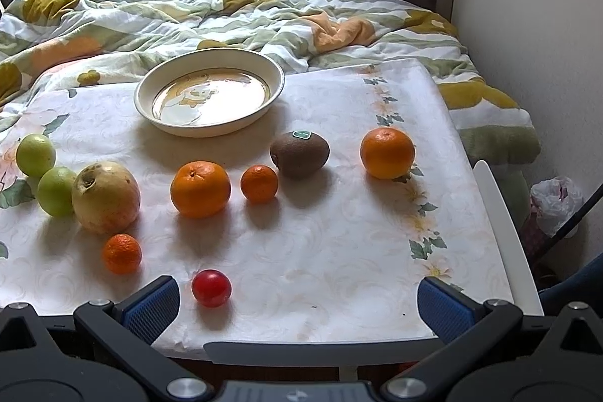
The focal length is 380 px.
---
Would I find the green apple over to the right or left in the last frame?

Left

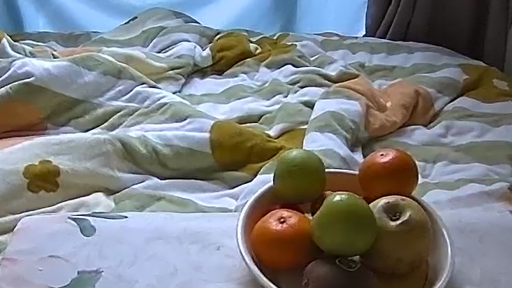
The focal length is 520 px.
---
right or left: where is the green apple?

Right

